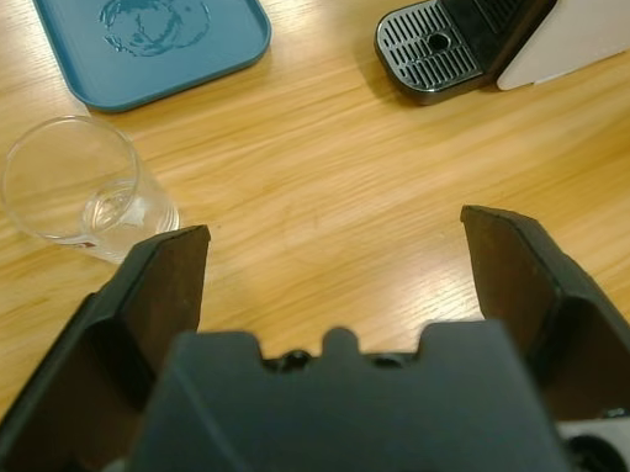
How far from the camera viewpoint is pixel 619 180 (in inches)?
12.72

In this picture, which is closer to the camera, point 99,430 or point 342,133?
point 99,430

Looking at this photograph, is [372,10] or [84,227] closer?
[84,227]

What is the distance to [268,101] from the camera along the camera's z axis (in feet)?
1.043

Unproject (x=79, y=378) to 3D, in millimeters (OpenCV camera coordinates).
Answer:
(-44, 27, 68)

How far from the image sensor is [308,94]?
0.323 m

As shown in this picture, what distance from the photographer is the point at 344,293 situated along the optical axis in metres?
0.279

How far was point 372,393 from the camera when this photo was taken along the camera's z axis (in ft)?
0.157

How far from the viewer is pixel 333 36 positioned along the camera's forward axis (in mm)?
341

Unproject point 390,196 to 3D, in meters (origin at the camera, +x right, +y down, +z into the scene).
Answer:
(0.062, -0.033, 0.303)

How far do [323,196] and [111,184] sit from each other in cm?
16.3

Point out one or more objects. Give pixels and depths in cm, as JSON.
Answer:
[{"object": "shiny perforated metal drip grate", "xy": [429, 43], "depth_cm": 31.5}, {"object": "cup", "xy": [83, 187], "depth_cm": 28.5}]

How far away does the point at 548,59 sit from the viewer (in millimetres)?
307

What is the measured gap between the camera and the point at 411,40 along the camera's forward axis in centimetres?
31.5

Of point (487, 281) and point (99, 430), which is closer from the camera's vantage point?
point (99, 430)

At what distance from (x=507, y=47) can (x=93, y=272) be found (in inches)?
13.90

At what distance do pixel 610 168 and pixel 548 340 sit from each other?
34.2cm

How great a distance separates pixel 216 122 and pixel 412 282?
206 millimetres
